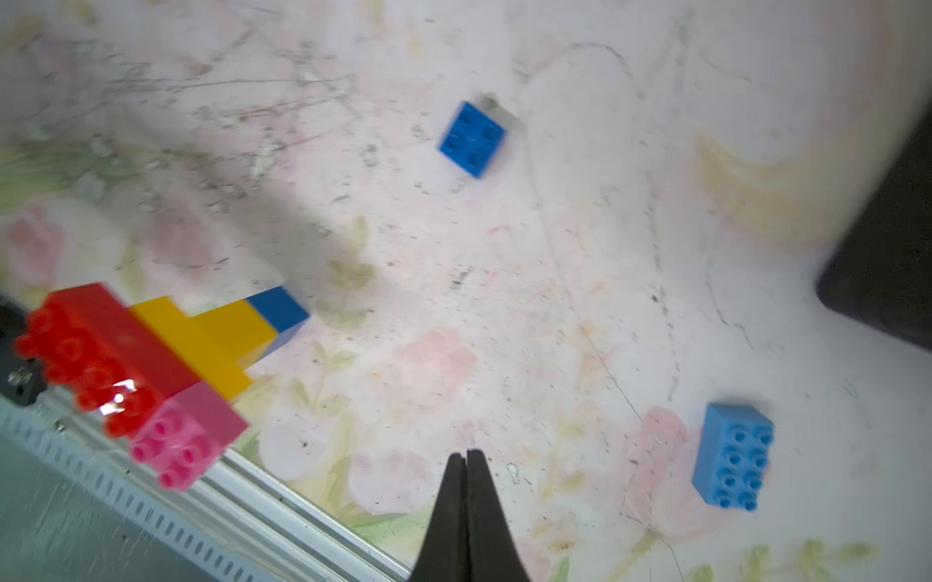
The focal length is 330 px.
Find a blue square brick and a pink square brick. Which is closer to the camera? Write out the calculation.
Blue square brick: at (739, 429), depth ≈ 21.4 cm
Pink square brick: at (195, 425), depth ≈ 14.5 cm
Compare the depths: 14.5 < 21.4
Closer to the camera: pink square brick
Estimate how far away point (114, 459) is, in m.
0.301
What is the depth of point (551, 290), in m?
0.233
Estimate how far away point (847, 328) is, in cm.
21.7
